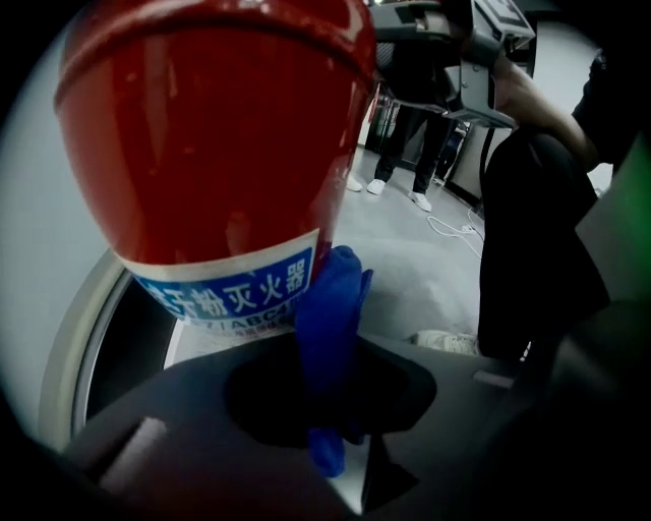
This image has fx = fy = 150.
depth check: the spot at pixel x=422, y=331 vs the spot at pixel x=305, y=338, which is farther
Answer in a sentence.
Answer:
The spot at pixel x=422, y=331 is further.
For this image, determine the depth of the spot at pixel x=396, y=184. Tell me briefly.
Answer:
Approximately 141.1 cm.
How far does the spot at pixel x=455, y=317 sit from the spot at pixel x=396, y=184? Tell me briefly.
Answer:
Close to 142.5 cm.
